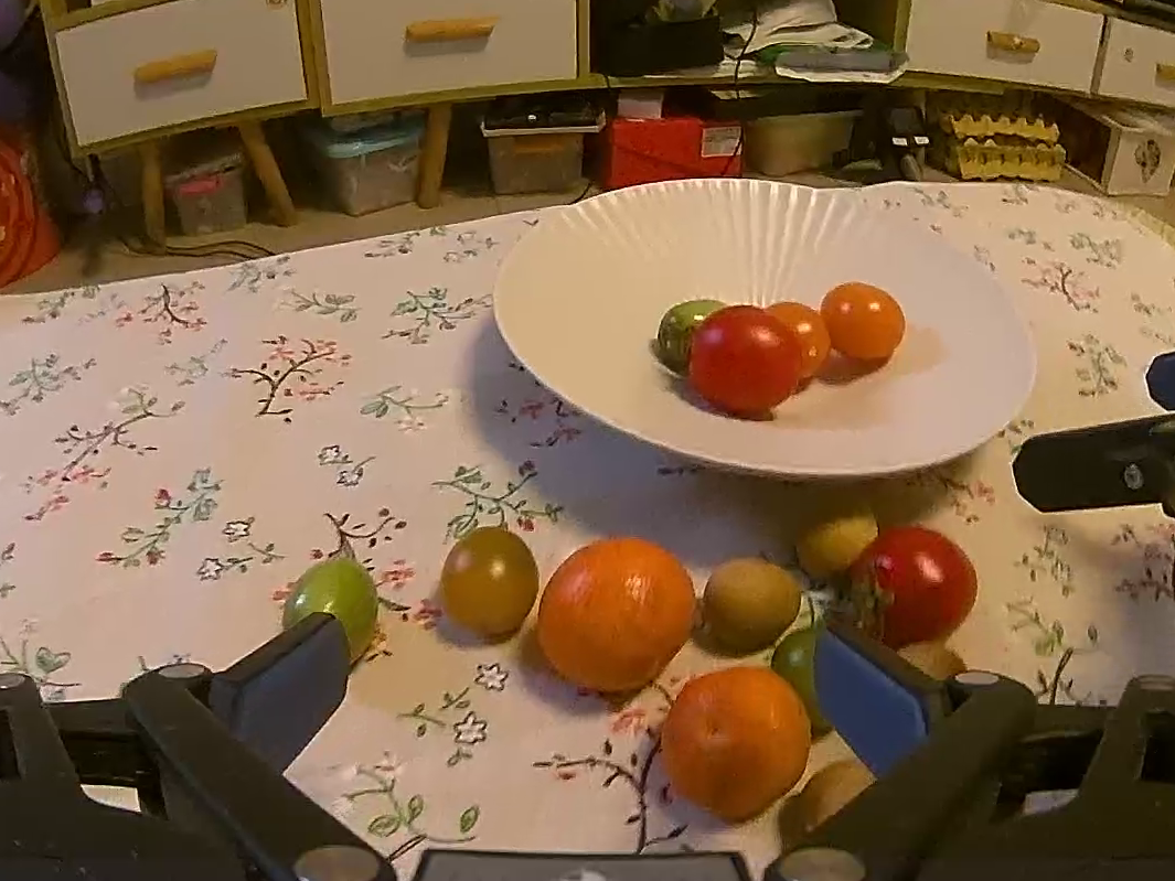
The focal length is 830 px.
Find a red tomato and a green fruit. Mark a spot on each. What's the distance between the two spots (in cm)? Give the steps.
Red tomato: at (744, 369), depth ≈ 28.2 cm
Green fruit: at (339, 589), depth ≈ 22.3 cm
Difference in the image plane ≈ 14.1 cm
Depth difference = 28.2 - 22.3 = 5.9 cm
Straight-line distance = sqrt(difference in the image plane^2 + depth difference^2) = sqrt(14.1^2 + 5.9^2) = 15.3 cm
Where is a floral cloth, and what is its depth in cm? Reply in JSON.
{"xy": [99, 484], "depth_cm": 27.8}
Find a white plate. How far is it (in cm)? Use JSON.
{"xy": [584, 290], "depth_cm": 33.3}
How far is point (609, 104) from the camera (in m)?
1.200
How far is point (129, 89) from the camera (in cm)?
96.1
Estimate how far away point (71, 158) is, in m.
1.062
